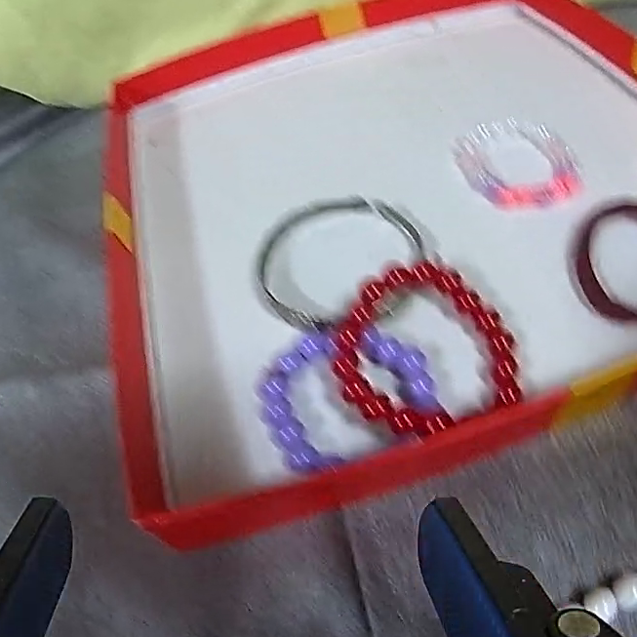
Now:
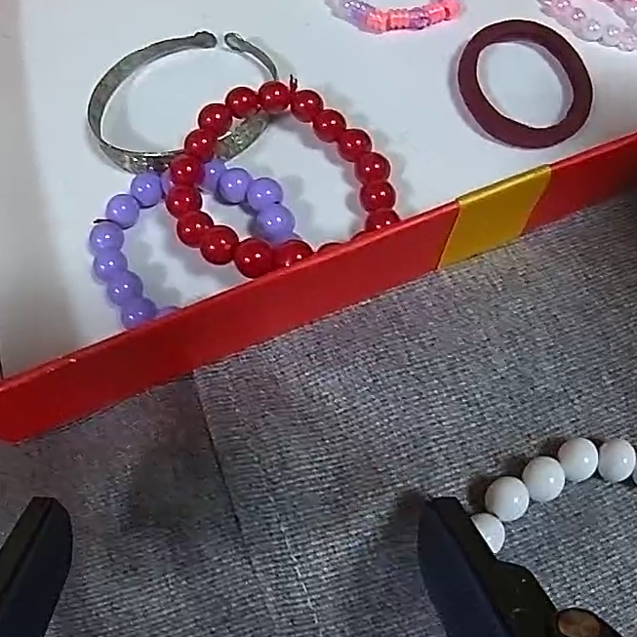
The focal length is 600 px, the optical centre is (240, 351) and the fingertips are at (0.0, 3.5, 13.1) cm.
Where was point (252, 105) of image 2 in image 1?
[404, 282]
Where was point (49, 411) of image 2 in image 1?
[221, 531]
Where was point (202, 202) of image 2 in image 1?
[360, 365]
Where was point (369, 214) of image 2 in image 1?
[497, 386]
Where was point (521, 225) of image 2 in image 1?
[618, 398]
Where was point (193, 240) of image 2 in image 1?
[353, 399]
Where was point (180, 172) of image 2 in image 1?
[343, 337]
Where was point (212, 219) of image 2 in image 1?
[368, 383]
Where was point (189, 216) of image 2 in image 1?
[349, 377]
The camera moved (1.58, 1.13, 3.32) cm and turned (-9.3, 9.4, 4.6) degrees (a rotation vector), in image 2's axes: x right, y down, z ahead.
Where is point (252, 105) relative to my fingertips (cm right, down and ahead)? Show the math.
Same point in image 1: (404, 282)
Lens distortion: too large to triangulate
Estimated depth ≈ 15.8 cm
Right of the camera ≈ 0.3 cm
Down from the camera ≈ -6.9 cm
Offset = (right, down, depth) - fingertips = (0.3, -6.9, 15.8) - (0.0, 3.5, 13.1) = (0.3, -10.4, 2.7) cm
If I closed now, would that point be between the fingertips? no
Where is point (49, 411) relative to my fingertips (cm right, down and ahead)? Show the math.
Same point in image 1: (221, 531)
Lens distortion: too large to triangulate
Estimated depth ≈ 14.0 cm
Right of the camera = (x - centre x) * depth / focal length = (49 - 240) * 14.0 / 600 = -4.5 cm
Down from the camera = (y - centre y) * depth / focal length = (411 - 351) * 14.0 / 600 = 1.4 cm
Offset = (right, down, depth) - fingertips = (-4.5, 1.4, 14.0) - (0.0, 3.5, 13.1) = (-4.5, -2.1, 0.9) cm
If I closed now, would that point be between the fingertips? no
